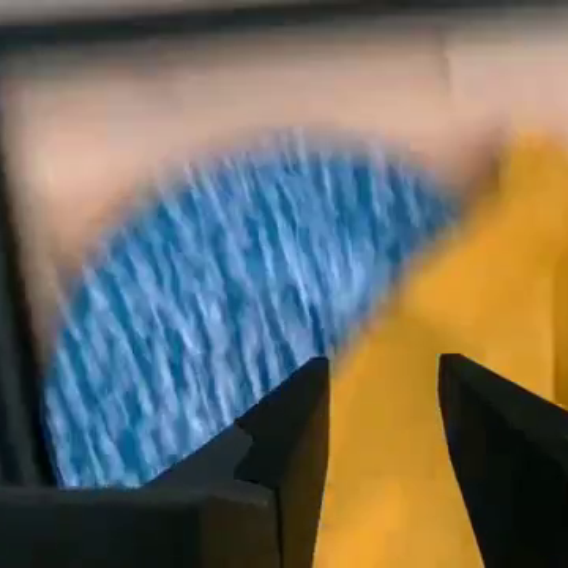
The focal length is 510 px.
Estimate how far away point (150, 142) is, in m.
0.228
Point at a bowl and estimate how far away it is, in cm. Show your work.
Position in the image: (194, 333)
Opposite edges: (45, 419), (389, 163)
Span in pixels = sqrt((389 - 45)^2 + (419 - 163)^2) = 429 px
True span ≈ 18.9 cm
Depth = focal length * true span / span in pixels = 510 * 18.9 / 429 = 22.5 cm
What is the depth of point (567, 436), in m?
0.068
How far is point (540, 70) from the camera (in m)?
0.253
